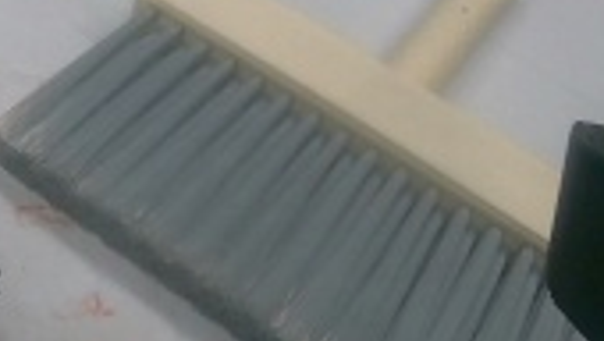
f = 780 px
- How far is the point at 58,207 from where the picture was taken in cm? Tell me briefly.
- Maybe 18.6 cm.
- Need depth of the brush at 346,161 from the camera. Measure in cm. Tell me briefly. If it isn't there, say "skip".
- The brush at 346,161 sits about 21.4 cm away.
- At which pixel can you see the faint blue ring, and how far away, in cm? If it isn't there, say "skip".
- skip
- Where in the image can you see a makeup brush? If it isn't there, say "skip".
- skip
